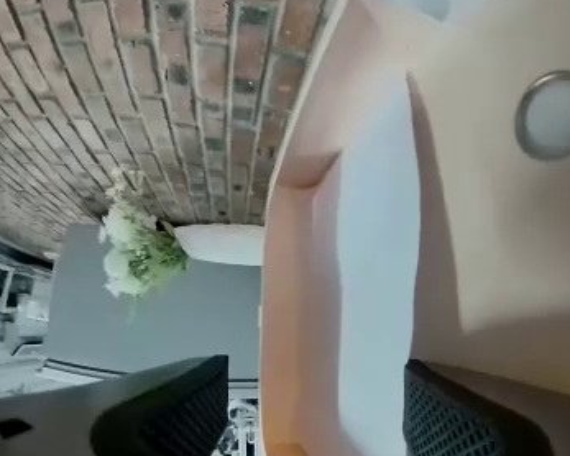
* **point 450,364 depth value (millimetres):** 82
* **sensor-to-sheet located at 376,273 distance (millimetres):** 144
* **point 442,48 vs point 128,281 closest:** point 442,48
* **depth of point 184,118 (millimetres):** 469
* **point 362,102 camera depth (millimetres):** 150
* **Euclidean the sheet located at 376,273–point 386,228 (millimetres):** 28
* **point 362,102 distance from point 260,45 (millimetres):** 269
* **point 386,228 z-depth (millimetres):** 139
